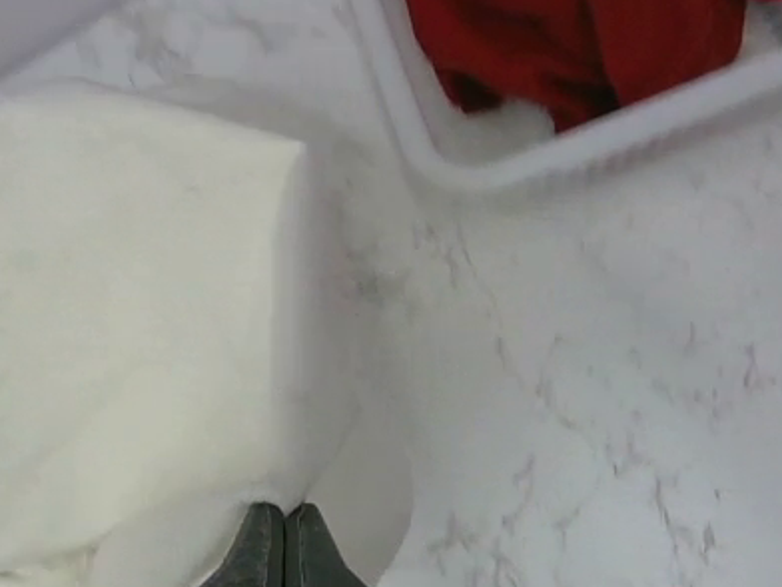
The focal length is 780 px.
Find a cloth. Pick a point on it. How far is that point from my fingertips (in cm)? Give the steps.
Where the fingertips would meet: pixel (285, 520), depth ≈ 14.9 cm
Cloth: pixel (575, 20), depth ≈ 40.0 cm
Ahead = object depth − fingertip depth = 40.0 − 14.9 = 25.1 cm
Right of the fingertips ≈ 14.7 cm
Down from the fingertips ≈ -22.2 cm
Straight-line distance = √(ahead² + right² + down²) = √(25.1² + 14.7² + (-22.2)²) = 36.6 cm
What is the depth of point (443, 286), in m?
0.462
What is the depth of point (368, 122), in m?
0.509
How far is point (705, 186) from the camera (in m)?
0.422
